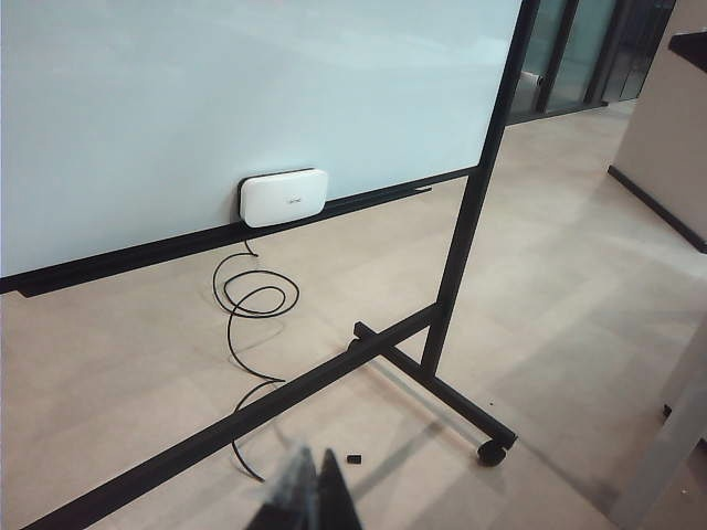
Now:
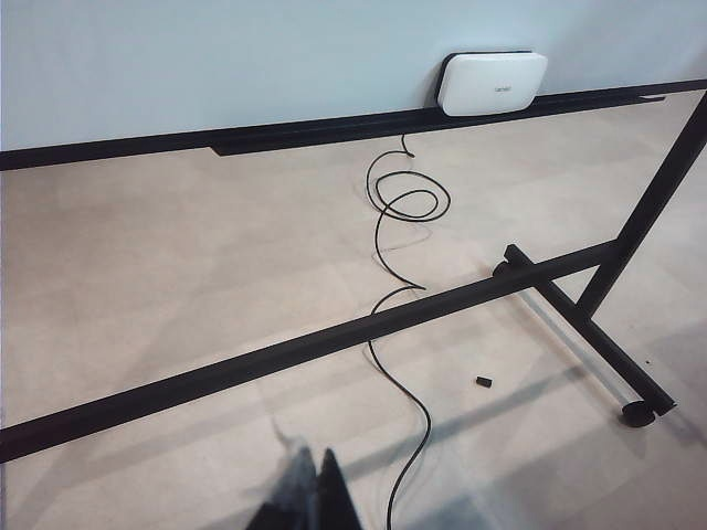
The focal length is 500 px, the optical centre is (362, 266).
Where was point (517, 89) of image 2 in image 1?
[307, 199]
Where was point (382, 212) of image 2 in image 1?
[232, 313]
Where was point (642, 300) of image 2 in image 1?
[477, 350]
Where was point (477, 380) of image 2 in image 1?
[348, 459]
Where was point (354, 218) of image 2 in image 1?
[204, 324]
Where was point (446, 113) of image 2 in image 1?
[250, 225]
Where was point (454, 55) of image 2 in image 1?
[246, 179]
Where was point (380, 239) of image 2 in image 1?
[234, 340]
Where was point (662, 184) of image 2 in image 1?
[457, 252]
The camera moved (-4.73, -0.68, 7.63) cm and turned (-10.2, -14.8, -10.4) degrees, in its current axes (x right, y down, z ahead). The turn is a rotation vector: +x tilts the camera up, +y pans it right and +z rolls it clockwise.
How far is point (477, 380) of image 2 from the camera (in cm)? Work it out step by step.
In image 1: (348, 459)
Lens distortion: small
With the camera's turn undone = (348, 459) rotated by (10.2, 14.8, 10.4) degrees = (450, 371)
Disparity in x = 450 - 477 = -27 px
Pixels from centre = 450 - 362 = 88 px
Depth = (focal length * move right - pixels from centre * move ahead) / disparity = (500 * (-4.73) - 88 * 7.63) / (-27) = (-2365 - 671.44) / (-27) = -3036.44 / (-27) = 112.5 cm
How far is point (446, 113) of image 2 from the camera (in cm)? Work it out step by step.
In image 1: (250, 225)
Lens distortion: small
With the camera's turn undone = (250, 225) rotated by (10.2, 14.8, 10.4) degrees = (397, 127)
Disparity in x = 397 - 446 = -49 px
Pixels from centre = 397 - 362 = 35 px
Depth = (focal length * move right - pixels from centre * move ahead) / disparity = (500 * (-4.73) - 35 * 7.63) / (-49) = (-2365 - 267.05) / (-49) = -2632.05 / (-49) = 53.7 cm
